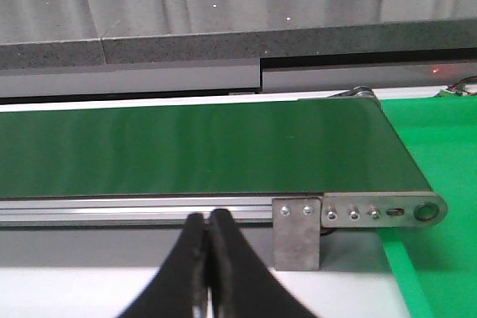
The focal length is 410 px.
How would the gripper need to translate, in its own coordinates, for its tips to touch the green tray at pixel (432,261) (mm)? 169 right; 135 down; 166 forward
